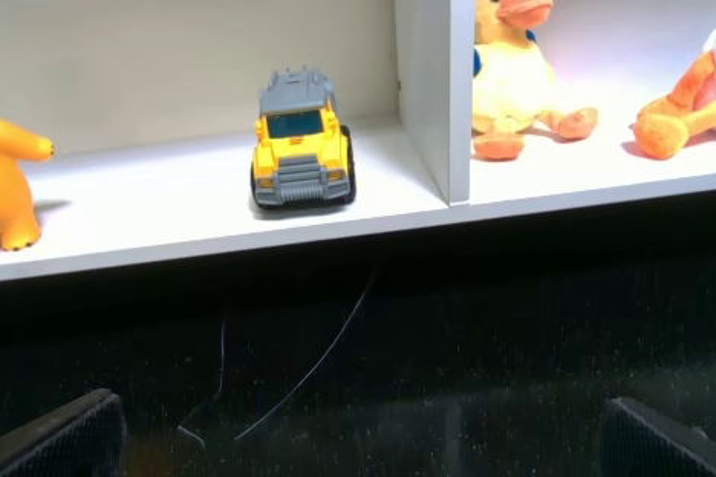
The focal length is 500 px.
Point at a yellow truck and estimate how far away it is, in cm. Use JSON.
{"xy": [302, 175], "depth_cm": 28.5}
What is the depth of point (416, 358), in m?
0.331
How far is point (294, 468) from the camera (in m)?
0.269
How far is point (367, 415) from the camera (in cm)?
29.5
